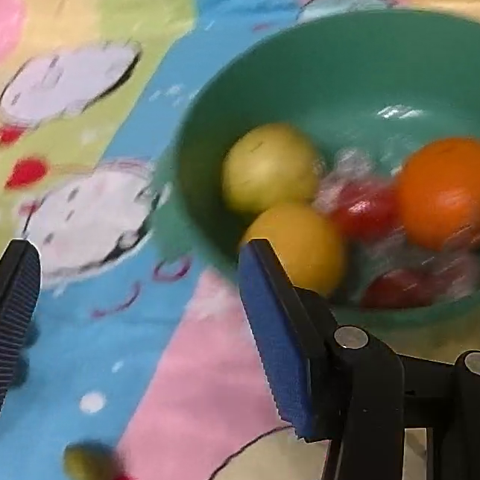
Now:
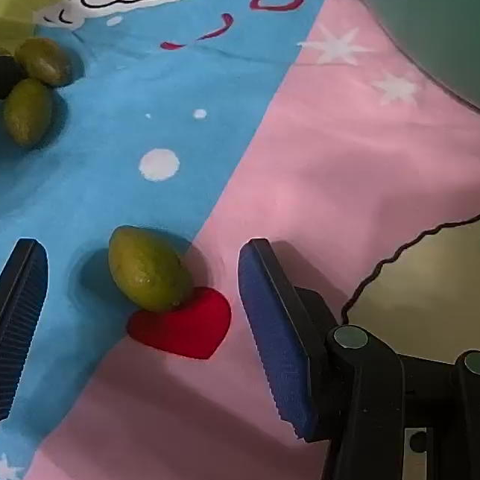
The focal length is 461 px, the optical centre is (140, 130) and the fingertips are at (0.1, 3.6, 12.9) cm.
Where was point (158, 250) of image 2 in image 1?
[90, 459]
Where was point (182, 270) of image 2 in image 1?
[105, 468]
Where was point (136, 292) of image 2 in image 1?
out of view
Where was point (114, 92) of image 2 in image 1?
[61, 352]
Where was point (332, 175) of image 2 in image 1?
[201, 404]
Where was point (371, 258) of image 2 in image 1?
[223, 455]
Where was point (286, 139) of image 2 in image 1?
[172, 381]
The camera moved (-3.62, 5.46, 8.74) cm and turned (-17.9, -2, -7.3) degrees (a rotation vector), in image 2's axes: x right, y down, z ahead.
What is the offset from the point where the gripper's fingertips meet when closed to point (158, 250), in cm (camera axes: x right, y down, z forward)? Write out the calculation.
Match in image 1: (90, 459)
Lens distortion: too large to triangulate
Estimated depth ≈ 12.1 cm
Right of the camera = (x - centre x) × depth / focal length = (158 - 140) × 12.1 / 461 = 0.5 cm
Down from the camera = (y - centre y) × depth / focal length = (250 - 130) × 12.1 / 461 = 3.1 cm
From the fingertips = (right, down, depth) - fingertips = (0.5, 3.1, 12.1) - (0.1, 3.6, 12.9) = (0.4, -0.5, -0.8) cm
If I closed now, would that point be between the fingertips? yes
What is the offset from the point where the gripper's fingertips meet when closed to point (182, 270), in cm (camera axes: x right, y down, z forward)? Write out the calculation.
Match in image 1: (105, 468)
Lens distortion: too large to triangulate
Estimated depth ≈ 11.9 cm
Right of the camera = (x - centre x) × depth / focal length = (182 - 140) × 11.9 / 461 = 1.1 cm
Down from the camera = (y - centre y) × depth / focal length = (270 - 130) × 11.9 / 461 = 3.6 cm
From the fingertips = (right, down, depth) - fingertips = (1.1, 3.6, 11.9) - (0.1, 3.6, 12.9) = (1.0, 0.0, -1.0) cm
If I closed now, would that point be between the fingertips? yes
